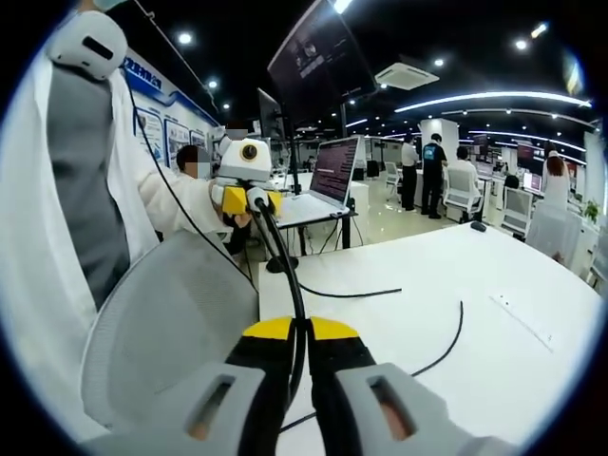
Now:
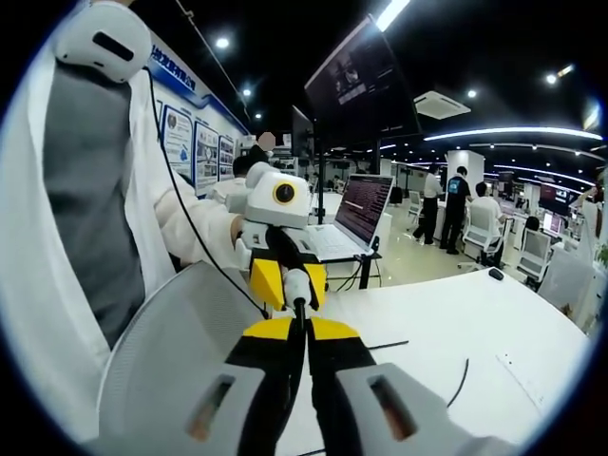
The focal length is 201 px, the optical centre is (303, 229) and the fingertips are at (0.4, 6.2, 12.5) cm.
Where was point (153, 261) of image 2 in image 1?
[137, 232]
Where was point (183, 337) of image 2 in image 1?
[169, 302]
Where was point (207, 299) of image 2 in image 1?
[191, 267]
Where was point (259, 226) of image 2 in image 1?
[230, 180]
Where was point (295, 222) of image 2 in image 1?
[262, 176]
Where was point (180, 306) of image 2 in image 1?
[165, 272]
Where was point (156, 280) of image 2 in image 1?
[140, 249]
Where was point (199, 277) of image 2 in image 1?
[183, 246]
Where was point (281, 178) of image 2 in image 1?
[246, 141]
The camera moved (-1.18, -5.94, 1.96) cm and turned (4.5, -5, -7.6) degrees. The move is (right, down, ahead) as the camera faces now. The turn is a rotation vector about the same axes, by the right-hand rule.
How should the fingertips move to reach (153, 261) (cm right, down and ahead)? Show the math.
Same point in image 1: (137, 232)
Lens distortion: too large to triangulate
Estimated depth: about 24.3 cm
Right of the camera: about -23.2 cm
Down from the camera: about 5.0 cm
Offset = (right, down, depth) - fingertips = (-23.2, 5.0, 24.3) - (0.4, 6.2, 12.5) = (-23.6, -1.2, 11.8) cm
Is that point where the fingertips would close? no
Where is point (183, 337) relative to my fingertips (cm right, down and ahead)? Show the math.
Same point in image 1: (169, 302)
Lens distortion: too large to triangulate
Estimated depth: about 22.1 cm
Right of the camera: about -17.4 cm
Down from the camera: about 15.8 cm
Offset = (right, down, depth) - fingertips = (-17.4, 15.8, 22.1) - (0.4, 6.2, 12.5) = (-17.8, 9.6, 9.6) cm
Is that point where the fingertips would close? no
